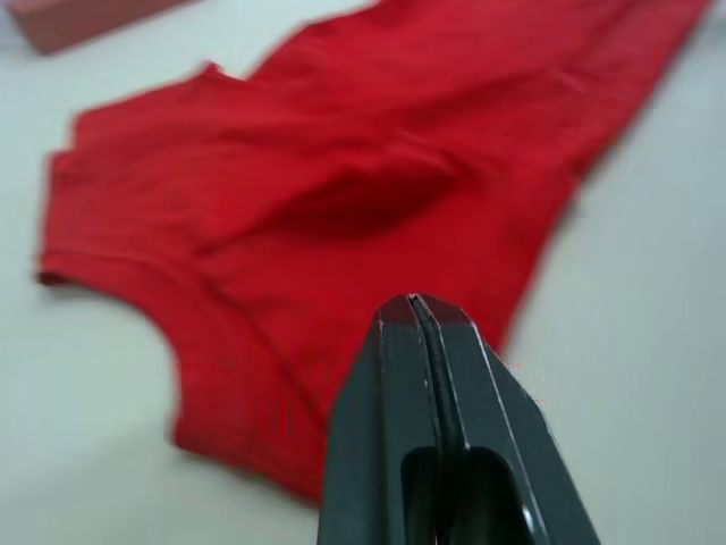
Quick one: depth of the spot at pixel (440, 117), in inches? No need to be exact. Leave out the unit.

10

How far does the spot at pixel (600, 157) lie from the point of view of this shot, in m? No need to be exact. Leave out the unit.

0.22

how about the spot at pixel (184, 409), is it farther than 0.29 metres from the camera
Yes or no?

no

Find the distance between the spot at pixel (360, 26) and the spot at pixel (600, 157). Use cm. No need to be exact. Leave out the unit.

28

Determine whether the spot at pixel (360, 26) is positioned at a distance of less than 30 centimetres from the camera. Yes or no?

no

